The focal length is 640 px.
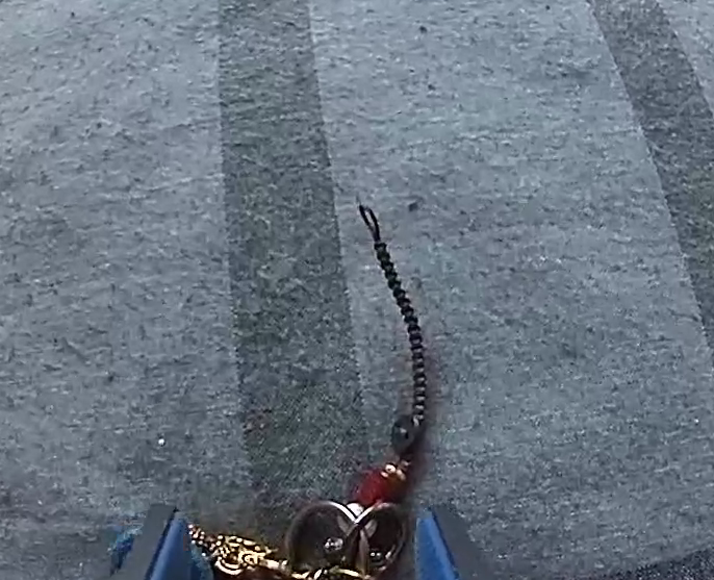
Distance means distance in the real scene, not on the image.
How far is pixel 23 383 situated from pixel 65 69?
0.101 metres

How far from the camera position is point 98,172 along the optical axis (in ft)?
0.546

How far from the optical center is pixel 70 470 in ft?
0.459

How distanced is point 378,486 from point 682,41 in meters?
0.168

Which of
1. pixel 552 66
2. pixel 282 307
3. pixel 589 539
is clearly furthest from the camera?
pixel 552 66

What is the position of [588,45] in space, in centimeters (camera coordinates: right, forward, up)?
(7.2, 17.8, 7.6)

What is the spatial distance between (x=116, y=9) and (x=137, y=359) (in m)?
0.121

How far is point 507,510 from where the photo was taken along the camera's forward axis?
0.135 metres

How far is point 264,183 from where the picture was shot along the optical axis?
0.164 m

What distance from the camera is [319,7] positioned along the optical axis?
0.605 feet

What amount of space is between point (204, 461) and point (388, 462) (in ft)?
0.139

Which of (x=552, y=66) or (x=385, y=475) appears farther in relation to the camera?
(x=552, y=66)

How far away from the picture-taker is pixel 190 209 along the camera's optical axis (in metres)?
0.161

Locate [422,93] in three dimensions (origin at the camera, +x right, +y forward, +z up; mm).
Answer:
(18, 172, 55)

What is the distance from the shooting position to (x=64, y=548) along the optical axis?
0.134m

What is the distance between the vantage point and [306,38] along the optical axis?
0.180 m

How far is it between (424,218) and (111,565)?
0.113 metres

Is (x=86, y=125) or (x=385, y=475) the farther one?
(x=86, y=125)

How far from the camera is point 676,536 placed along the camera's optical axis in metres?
0.131

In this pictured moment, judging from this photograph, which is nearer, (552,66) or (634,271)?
(634,271)

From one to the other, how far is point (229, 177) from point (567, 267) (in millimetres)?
89

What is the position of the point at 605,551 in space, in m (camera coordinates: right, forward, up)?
(0.058, 0.131, -0.058)

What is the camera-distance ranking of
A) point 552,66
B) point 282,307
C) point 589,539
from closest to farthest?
point 589,539 → point 282,307 → point 552,66
